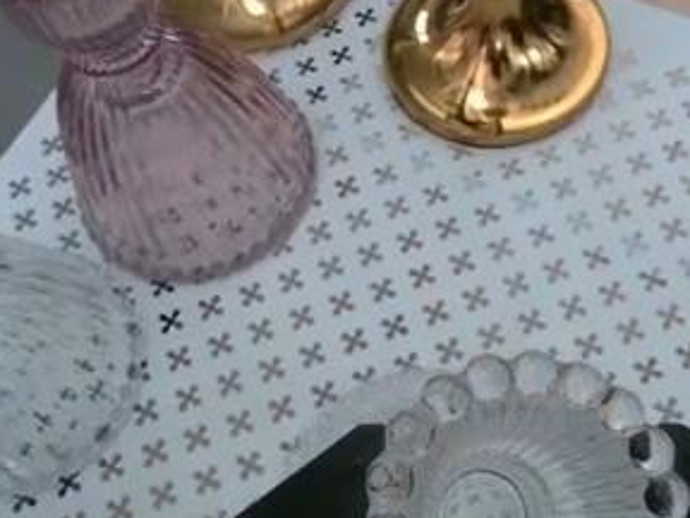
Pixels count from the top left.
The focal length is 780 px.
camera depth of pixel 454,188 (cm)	23.7
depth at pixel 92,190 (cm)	21.8
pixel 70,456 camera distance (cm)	21.7
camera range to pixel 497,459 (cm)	9.9
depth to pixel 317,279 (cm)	23.2
